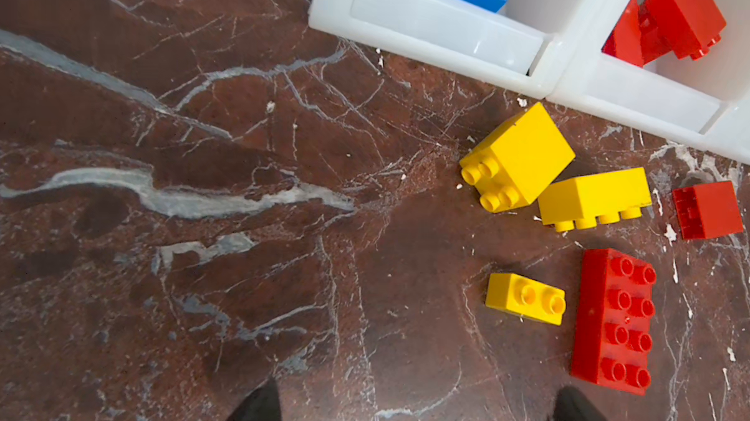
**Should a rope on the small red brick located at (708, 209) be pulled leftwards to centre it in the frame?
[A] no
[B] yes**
B

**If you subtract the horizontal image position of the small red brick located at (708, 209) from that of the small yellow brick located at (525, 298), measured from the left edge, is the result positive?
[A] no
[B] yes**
A

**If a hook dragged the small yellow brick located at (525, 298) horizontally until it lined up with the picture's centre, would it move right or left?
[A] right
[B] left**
B

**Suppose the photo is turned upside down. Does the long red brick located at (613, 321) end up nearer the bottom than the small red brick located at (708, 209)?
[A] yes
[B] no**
B

